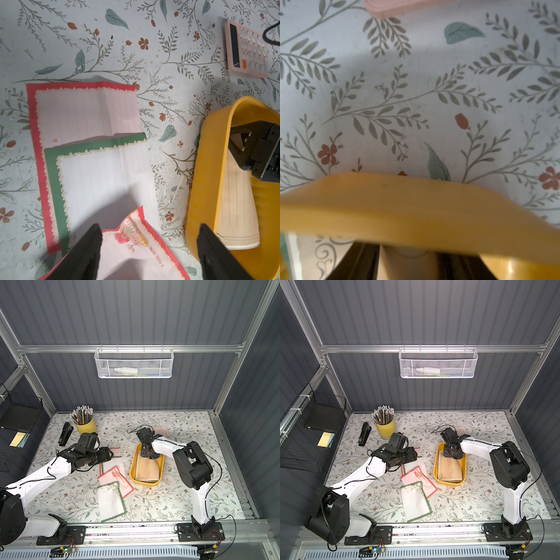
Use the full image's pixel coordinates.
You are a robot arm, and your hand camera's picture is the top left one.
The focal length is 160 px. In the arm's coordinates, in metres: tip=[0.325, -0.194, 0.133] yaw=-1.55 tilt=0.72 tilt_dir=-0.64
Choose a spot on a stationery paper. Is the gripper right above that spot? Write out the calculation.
Stationery paper: pixel (102, 175)
Spot straight below the gripper: (104, 192)
Gap right in the image ≈ -0.004 m
Gap up in the image ≈ 0.018 m
Image right, in the arm's axes = (cos(yaw), sin(yaw)) = (cos(-1.55), sin(-1.55)) = (0.021, -1.000)
Image up, in the arm's axes = (-sin(yaw), cos(yaw)) = (1.000, 0.021)
Move = gap right · image right + gap up · image up = -0.004 · (0.021, -1.000) + 0.018 · (1.000, 0.021) = (0.018, 0.004) m
Goal = tip + move = (0.325, -0.194) + (0.018, 0.004) = (0.343, -0.190) m
Length of the move = √(0.018² + 0.004²) = 0.018 m
Lined up (within 0.02 m)? 0.018 < 0.02, so yes
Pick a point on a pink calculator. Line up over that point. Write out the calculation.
Pink calculator: pixel (245, 52)
Spot straight below the gripper: (104, 192)
Gap right in the image ≈ 0.256 m
Gap up in the image ≈ 0.220 m
Image right, in the arm's axes = (cos(yaw), sin(yaw)) = (cos(-1.55), sin(-1.55)) = (0.021, -1.000)
Image up, in the arm's axes = (-sin(yaw), cos(yaw)) = (1.000, 0.021)
Move = gap right · image right + gap up · image up = 0.256 · (0.021, -1.000) + 0.220 · (1.000, 0.021) = (0.225, -0.251) m
Goal = tip + move = (0.325, -0.194) + (0.225, -0.251) = (0.550, -0.445) m
Length of the move = √(0.225² + (-0.251)²) = 0.337 m
Lined up to begin with (within 0.02 m)? 0.337 ≥ 0.02, so no
